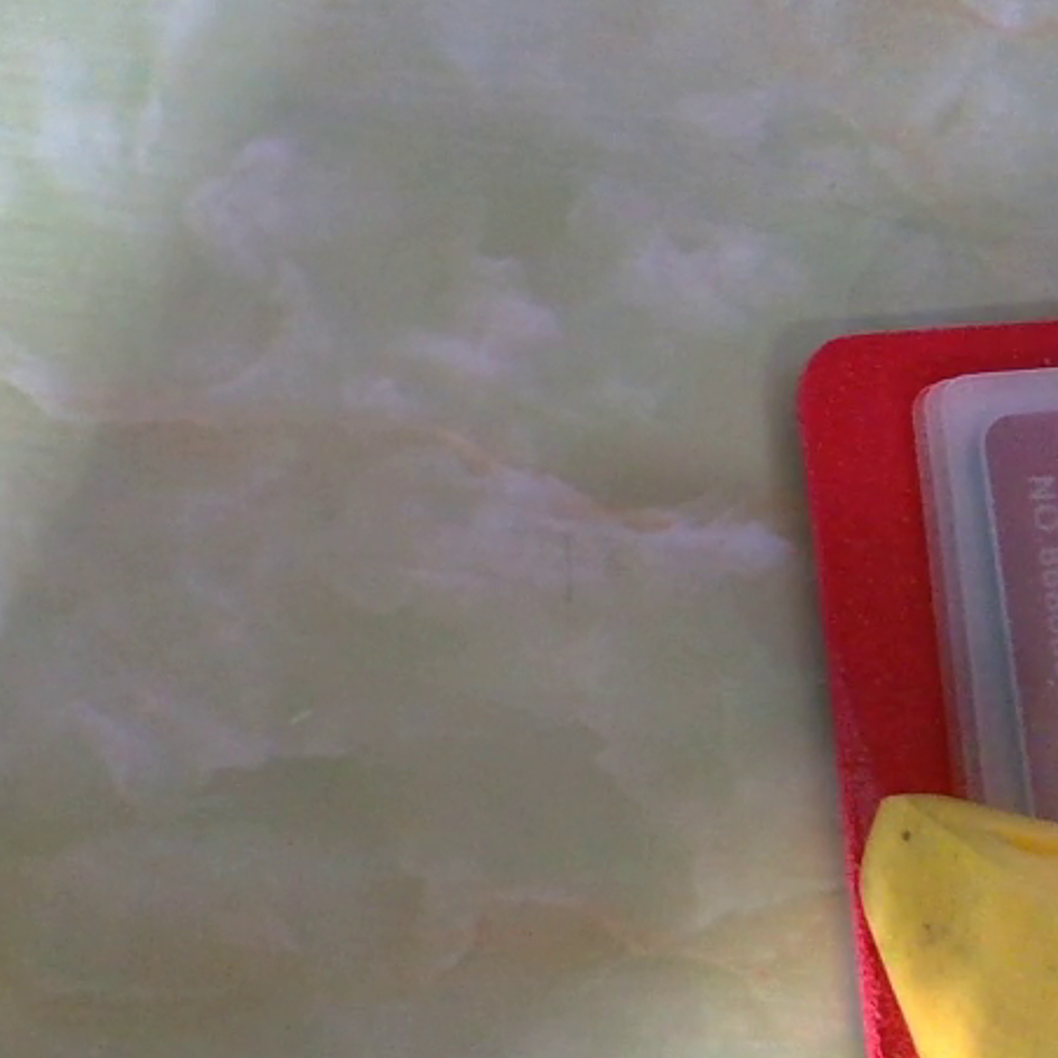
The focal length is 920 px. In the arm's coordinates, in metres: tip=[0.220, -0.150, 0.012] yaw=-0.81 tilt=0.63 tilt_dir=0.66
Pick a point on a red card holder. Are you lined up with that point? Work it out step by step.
Red card holder: pixel (867, 380)
Where the gripper would land if lowered vertically: (405, 782)
Error right in the picture ≈ 0.049 m
Error up in the picture ≈ 0.043 m
Picture right, in the arm's axes = (cos(yaw), sin(yaw)) = (cos(-0.81), sin(-0.81)) = (0.689, -0.724)
Picture up, in the arm's axes = (-sin(yaw), cos(yaw)) = (0.724, 0.689)
Move = error right × picture right + error up × picture up = 0.049 × (0.689, -0.724) + 0.043 × (0.724, 0.689) = (0.065, -0.006) m
Goal = tip + move = (0.220, -0.150) + (0.065, -0.006) = (0.285, -0.156) m
Length of the move = √(0.065² + (-0.006)²) = 0.065 m
Lined up (within 0.02 m)? 0.065 ≥ 0.02, so no
